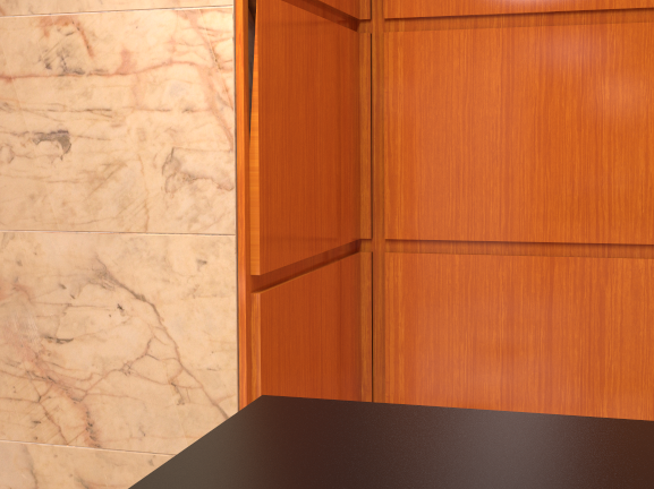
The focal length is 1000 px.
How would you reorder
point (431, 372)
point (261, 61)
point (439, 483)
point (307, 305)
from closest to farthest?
point (439, 483), point (261, 61), point (307, 305), point (431, 372)

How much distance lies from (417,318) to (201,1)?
1546 millimetres

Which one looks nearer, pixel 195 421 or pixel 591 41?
pixel 195 421

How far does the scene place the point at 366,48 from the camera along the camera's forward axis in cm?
362

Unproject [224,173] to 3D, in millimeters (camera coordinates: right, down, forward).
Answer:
(-267, -186, 2621)

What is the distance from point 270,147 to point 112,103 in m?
0.44

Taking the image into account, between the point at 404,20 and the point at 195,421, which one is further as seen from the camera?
the point at 404,20

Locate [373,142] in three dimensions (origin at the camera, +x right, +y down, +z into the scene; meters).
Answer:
(0.17, -0.38, 3.66)

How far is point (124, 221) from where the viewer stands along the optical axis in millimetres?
2716

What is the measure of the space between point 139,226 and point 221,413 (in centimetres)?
54

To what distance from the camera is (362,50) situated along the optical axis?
11.9 ft

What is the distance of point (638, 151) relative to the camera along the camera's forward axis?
339cm

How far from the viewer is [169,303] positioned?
2701 millimetres

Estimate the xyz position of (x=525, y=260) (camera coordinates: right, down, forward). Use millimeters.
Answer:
(697, 57, 3531)

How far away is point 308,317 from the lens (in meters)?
3.10

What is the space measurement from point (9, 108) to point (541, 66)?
177 cm

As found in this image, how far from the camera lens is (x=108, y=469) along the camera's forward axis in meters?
2.80

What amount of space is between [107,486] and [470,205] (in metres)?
1.57

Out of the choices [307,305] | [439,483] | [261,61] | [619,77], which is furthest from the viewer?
[619,77]

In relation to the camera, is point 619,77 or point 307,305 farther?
point 619,77

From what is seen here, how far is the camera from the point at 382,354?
3.73 meters

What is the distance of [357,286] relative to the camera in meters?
3.66

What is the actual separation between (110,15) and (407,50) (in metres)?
1.26
